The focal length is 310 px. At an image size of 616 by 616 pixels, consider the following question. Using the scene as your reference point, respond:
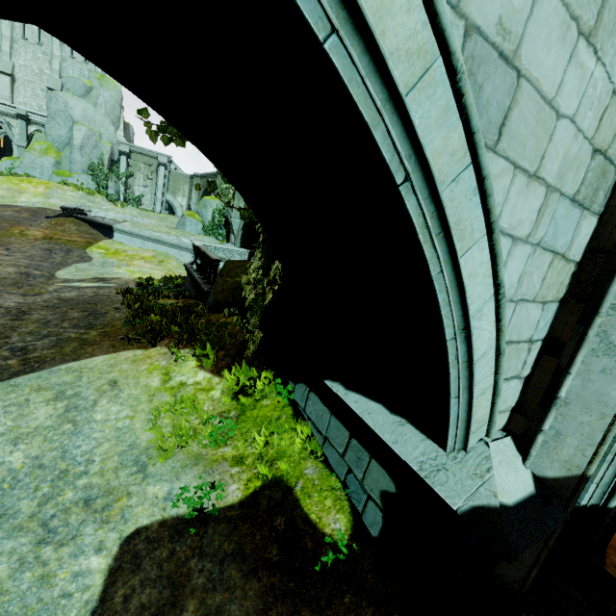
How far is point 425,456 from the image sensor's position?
3.27m

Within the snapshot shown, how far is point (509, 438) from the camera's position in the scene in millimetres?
3352

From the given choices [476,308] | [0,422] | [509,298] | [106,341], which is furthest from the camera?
[106,341]

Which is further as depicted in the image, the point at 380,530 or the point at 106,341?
the point at 106,341

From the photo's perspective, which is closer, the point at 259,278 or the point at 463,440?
the point at 463,440

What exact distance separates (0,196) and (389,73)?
2992cm

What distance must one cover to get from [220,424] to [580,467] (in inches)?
183

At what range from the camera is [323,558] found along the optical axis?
134 inches

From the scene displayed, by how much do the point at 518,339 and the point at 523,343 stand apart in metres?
0.16

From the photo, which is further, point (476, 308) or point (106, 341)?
point (106, 341)

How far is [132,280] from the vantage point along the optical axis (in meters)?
12.4

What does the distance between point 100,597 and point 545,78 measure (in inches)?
221

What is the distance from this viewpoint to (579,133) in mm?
2297

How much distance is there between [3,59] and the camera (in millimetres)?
25328

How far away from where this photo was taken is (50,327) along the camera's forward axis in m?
7.27

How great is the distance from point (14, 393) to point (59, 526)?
2648 millimetres

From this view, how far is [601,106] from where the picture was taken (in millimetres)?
2314

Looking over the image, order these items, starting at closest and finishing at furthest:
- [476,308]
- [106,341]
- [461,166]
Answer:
[461,166]
[476,308]
[106,341]

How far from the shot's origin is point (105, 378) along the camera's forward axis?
566 centimetres

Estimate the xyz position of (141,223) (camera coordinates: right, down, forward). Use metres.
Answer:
(-11.93, -6.02, 22.00)

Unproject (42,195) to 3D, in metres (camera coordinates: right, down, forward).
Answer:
(-19.69, -8.33, 22.88)

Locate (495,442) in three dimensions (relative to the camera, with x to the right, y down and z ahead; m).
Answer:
(1.94, 1.39, 3.20)

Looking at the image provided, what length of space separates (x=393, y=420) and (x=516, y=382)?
1385 millimetres
